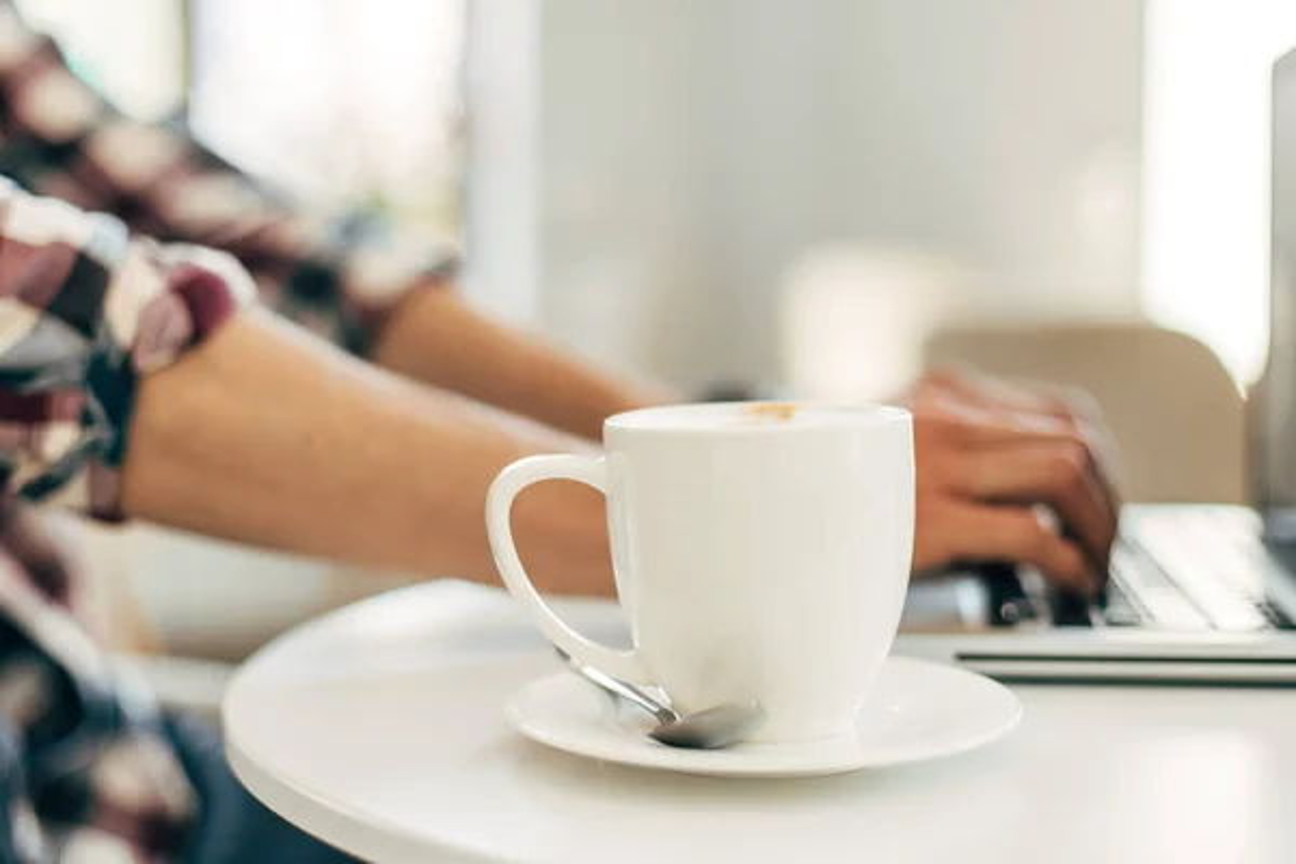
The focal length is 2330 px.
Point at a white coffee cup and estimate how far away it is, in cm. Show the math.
Position in the image: (741, 556)
Edges: (487, 508), (906, 582)
Span in pixels = √((906 - 487)² + (582 - 508)²) = 425 px
Real span ≈ 11.8 cm
Distance = focal length × real span / span in pixels = 2330 × 11.8 / 425 = 64.7 cm
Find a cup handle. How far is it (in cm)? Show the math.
Position in the image: (519, 573)
Edges: (517, 463), (603, 672)
Span in pixels = √((603 - 517)² + (672 - 463)²) = 226 px
Real span ≈ 6.7 cm
Distance = focal length × real span / span in pixels = 2330 × 6.7 / 226 = 69.1 cm
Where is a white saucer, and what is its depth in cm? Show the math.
Position in the image: (875, 739)
Edges: (521, 731), (1018, 718)
Span in pixels = √((1018 - 521)² + (731 - 718)²) = 497 px
Real span ≈ 14.4 cm
Distance = focal length × real span / span in pixels = 2330 × 14.4 / 497 = 67.5 cm
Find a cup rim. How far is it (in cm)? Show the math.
Position in the image: (819, 409)
Edges: (603, 422), (912, 415)
Span in pixels = √((912 - 603)² + (422 - 415)²) = 309 px
Real span ≈ 8.8 cm
Distance = focal length × real span / span in pixels = 2330 × 8.8 / 309 = 66.4 cm
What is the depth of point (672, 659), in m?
0.665
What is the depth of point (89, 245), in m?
0.788
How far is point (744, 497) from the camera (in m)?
0.637
